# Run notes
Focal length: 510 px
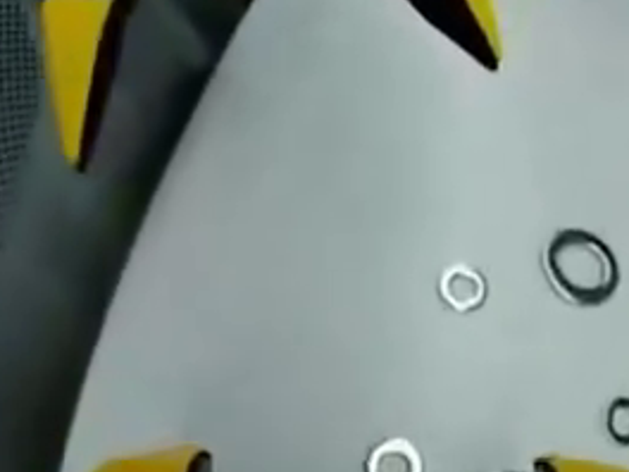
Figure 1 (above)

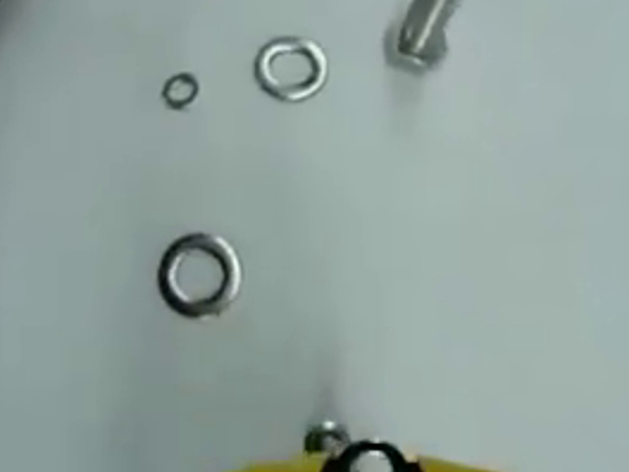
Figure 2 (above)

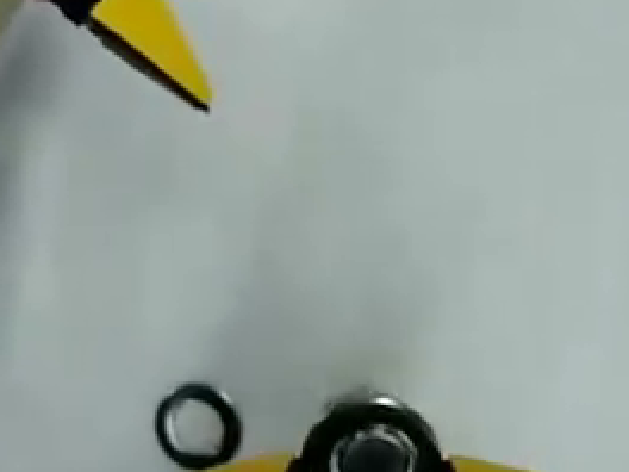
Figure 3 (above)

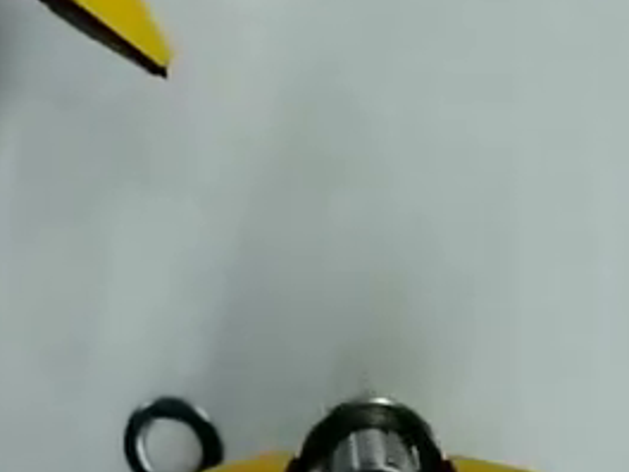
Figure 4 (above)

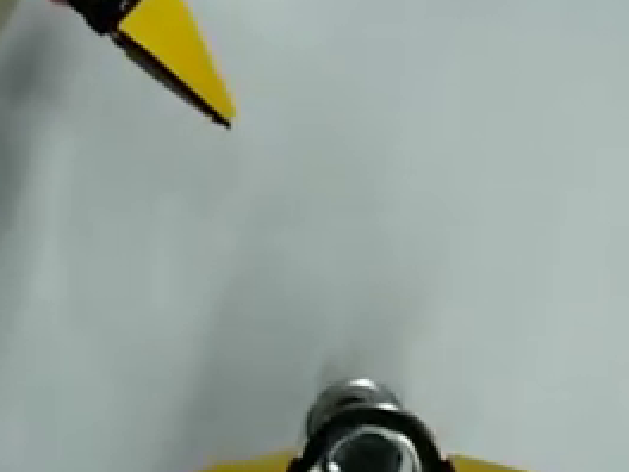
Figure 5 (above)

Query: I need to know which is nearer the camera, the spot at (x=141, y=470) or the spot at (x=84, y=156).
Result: The spot at (x=141, y=470).
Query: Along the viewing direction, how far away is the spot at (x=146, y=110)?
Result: ~222 millimetres.
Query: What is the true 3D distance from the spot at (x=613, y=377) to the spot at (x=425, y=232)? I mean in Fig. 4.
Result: ~85 millimetres.
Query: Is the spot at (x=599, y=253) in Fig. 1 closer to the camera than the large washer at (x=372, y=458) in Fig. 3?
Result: No.
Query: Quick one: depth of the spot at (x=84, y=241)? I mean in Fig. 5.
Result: ~210 millimetres.
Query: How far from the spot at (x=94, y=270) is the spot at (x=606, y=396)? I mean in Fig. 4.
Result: ~185 millimetres.
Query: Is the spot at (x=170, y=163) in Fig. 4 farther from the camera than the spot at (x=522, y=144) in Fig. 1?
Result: No.
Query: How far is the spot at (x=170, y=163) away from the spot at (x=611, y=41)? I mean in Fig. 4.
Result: ~185 millimetres.
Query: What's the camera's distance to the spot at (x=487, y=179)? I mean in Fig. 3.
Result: ~198 millimetres.
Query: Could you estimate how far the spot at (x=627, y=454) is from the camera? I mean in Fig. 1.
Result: ~147 millimetres.
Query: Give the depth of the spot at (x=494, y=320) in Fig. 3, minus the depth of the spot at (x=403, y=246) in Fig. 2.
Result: -37 millimetres.
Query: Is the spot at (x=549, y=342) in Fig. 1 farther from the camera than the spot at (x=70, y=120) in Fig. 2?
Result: No.
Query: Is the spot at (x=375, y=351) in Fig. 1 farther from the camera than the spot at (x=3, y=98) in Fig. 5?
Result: No.
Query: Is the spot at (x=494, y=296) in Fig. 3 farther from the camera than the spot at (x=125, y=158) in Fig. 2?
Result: No.
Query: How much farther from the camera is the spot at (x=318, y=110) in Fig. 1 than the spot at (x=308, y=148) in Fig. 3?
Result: 36 millimetres.
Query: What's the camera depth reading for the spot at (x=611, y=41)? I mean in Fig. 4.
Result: ~177 millimetres.
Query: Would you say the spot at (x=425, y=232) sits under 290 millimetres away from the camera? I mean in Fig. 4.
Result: Yes.
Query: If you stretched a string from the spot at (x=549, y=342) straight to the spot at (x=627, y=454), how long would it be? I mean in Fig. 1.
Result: ~54 millimetres.
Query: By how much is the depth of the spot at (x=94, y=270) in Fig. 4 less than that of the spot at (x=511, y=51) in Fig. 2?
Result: 83 millimetres.
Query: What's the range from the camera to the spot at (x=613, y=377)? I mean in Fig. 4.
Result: ~149 millimetres.
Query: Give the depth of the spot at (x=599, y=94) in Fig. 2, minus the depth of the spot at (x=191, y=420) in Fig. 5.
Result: 59 millimetres.
